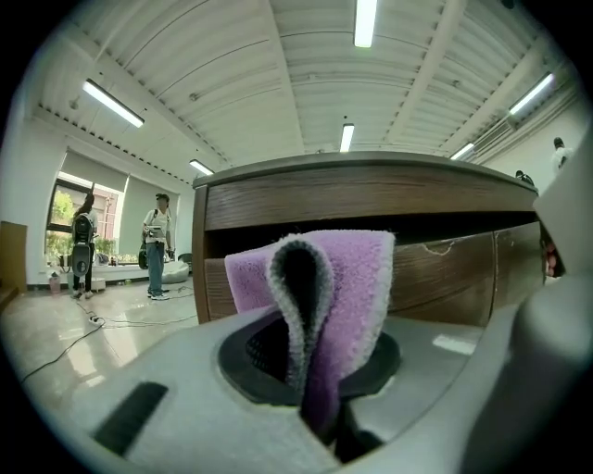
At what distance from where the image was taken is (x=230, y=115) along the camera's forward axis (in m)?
1.820

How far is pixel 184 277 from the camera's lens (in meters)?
2.765

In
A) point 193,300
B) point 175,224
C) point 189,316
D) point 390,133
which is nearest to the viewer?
point 189,316

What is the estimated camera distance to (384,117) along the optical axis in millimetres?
1964

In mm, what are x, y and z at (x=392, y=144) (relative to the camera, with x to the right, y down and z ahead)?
(2041, -2022, 2528)

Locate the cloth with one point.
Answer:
(348, 277)

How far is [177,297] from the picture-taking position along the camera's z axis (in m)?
1.642

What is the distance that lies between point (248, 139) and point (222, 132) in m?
0.545

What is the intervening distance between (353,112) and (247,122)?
1918mm

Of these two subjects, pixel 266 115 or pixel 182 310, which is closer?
pixel 182 310

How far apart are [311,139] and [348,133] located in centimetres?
88.1

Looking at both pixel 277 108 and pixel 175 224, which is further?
pixel 175 224

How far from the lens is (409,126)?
205.0 centimetres

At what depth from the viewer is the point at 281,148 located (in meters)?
2.936

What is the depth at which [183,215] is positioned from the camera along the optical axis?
377.9 cm

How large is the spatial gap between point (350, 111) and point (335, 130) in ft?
1.690

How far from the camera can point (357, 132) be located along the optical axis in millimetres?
2471

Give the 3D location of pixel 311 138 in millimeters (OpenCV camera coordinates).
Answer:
(206, -2050, 2653)
